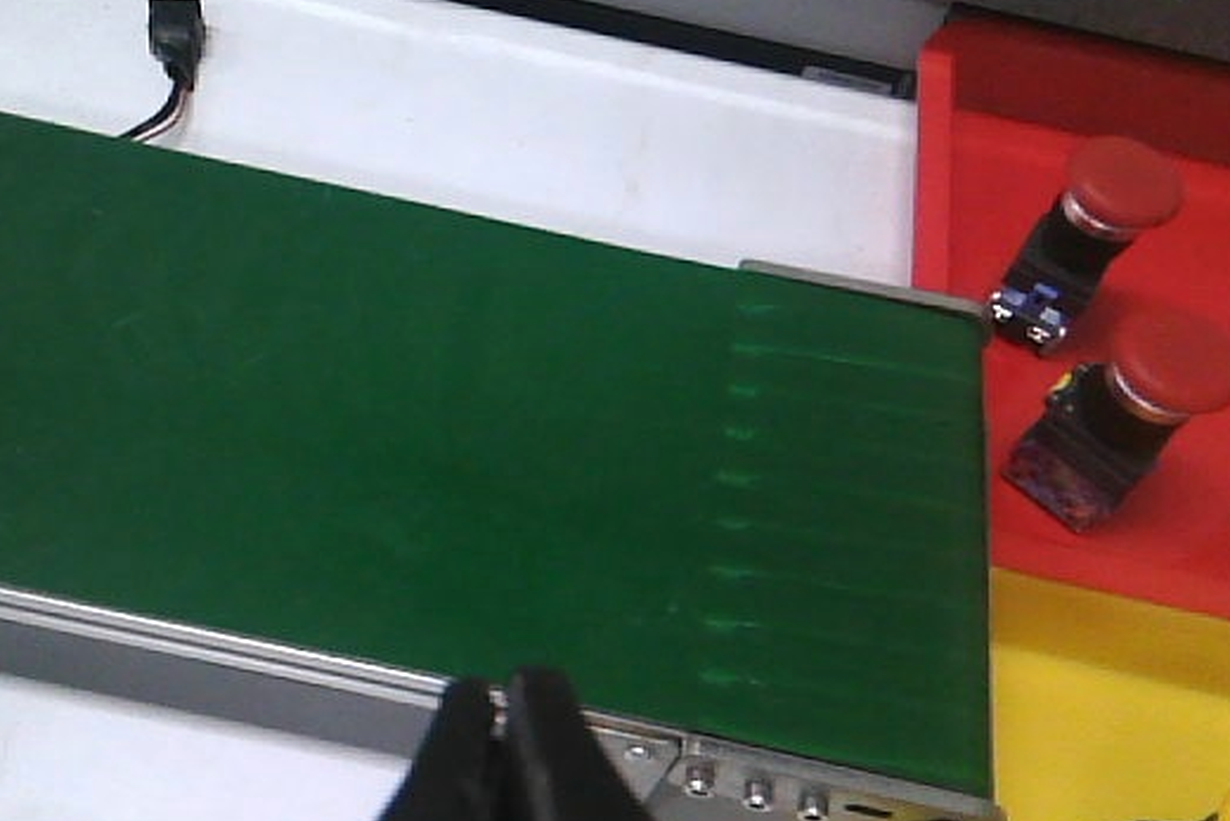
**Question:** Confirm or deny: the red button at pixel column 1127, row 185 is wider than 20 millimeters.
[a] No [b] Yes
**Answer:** b

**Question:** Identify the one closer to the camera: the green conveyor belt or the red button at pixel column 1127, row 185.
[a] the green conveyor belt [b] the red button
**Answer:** a

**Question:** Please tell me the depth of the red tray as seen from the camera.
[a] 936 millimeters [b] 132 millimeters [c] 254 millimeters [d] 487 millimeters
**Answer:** d

